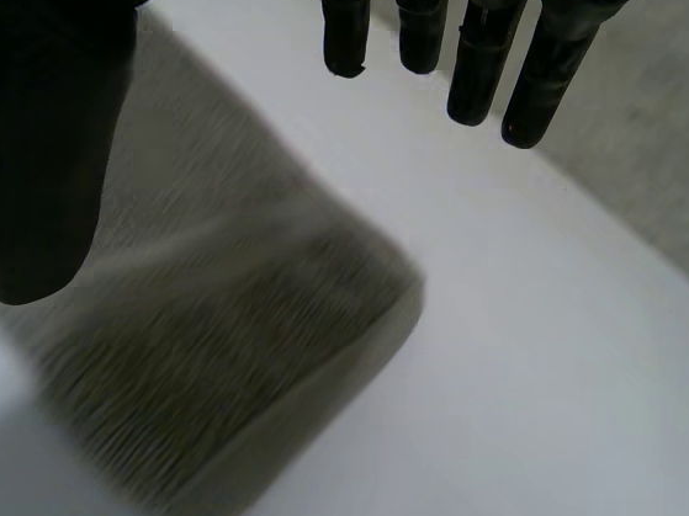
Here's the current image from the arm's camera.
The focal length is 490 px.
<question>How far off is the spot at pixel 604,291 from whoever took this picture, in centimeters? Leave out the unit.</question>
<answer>45.7</answer>
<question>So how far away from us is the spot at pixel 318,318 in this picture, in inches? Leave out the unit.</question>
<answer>9.6</answer>
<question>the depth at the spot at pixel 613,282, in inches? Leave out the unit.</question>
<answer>19.0</answer>
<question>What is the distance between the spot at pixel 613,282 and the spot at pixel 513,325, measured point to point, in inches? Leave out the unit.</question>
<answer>8.5</answer>
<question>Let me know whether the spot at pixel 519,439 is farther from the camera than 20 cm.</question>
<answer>yes</answer>
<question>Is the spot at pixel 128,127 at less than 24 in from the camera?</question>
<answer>yes</answer>
